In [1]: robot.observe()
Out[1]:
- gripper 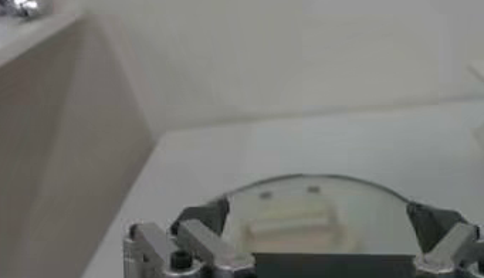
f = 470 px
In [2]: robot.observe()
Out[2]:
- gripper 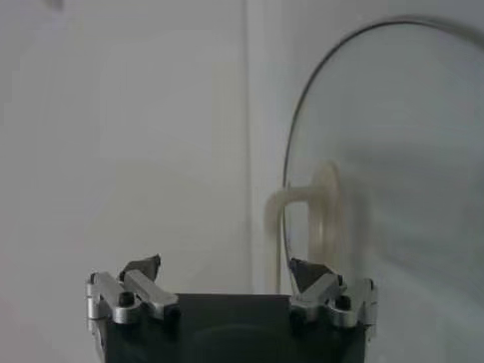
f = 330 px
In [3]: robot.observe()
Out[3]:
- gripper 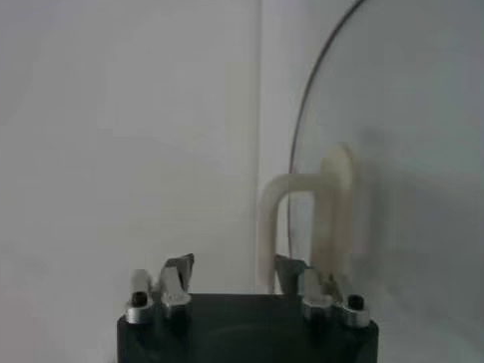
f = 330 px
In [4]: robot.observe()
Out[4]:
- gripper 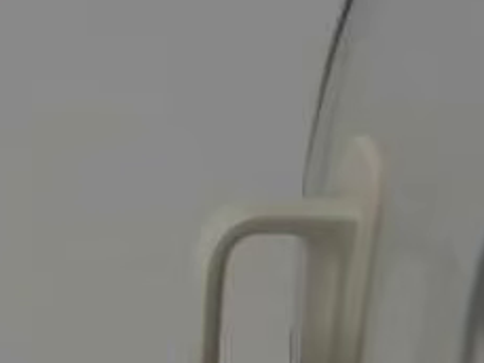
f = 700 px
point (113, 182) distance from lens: 49.7cm
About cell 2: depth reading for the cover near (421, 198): 17.7cm
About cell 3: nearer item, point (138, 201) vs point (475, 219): point (475, 219)
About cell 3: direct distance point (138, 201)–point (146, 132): 10.0cm
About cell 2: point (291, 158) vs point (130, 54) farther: point (130, 54)
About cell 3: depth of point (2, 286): 46.1cm
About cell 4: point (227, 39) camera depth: 50.0cm
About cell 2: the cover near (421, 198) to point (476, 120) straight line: 4.7cm
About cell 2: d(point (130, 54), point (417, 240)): 41.8cm
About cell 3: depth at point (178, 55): 42.6cm
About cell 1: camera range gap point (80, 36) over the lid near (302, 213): 26.2cm
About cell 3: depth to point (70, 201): 44.9cm
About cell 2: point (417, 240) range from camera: 18.1cm
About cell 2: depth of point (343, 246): 26.2cm
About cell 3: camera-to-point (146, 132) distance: 44.5cm
